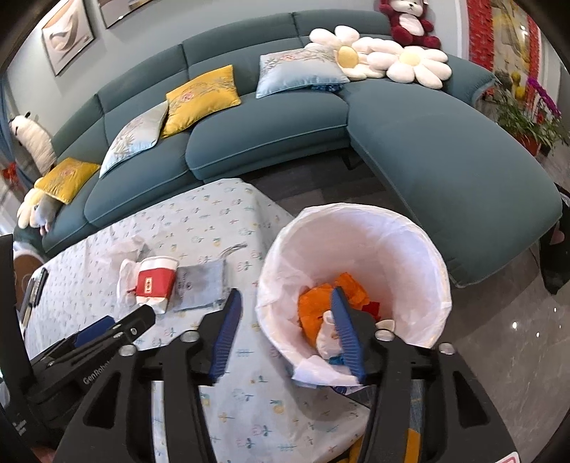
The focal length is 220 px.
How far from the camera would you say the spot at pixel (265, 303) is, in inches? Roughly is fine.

10

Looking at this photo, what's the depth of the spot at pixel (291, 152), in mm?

896

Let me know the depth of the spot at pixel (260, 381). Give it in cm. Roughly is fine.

22

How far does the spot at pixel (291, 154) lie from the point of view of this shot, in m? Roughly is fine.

0.90

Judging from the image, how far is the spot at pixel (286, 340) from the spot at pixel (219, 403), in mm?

126

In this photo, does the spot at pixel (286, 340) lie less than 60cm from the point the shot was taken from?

yes

